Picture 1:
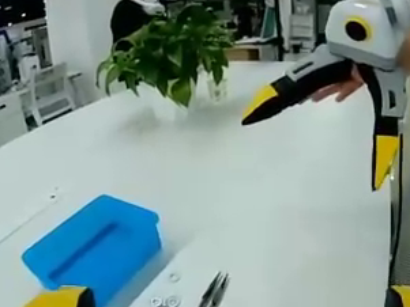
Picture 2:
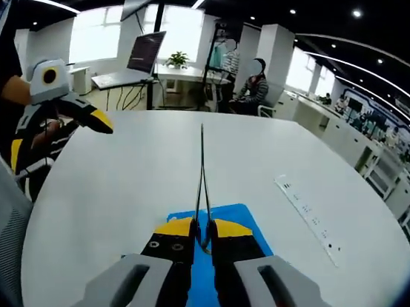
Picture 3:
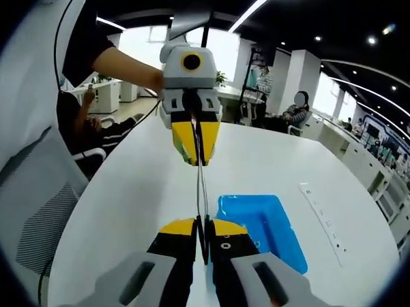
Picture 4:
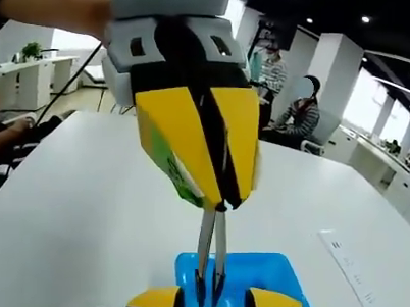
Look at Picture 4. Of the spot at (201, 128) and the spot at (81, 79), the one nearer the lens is the spot at (201, 128).
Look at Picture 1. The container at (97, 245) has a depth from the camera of 38.7 cm.
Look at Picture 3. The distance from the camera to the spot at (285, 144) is 62.4 cm.
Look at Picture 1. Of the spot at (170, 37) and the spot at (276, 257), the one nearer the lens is the spot at (276, 257).
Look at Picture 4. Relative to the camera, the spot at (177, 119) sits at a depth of 7.3 cm.
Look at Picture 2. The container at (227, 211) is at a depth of 22.6 cm.
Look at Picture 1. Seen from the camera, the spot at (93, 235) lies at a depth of 40.1 cm.
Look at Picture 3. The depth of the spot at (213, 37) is 321.1 cm.
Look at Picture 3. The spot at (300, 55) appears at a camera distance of 265.5 cm.
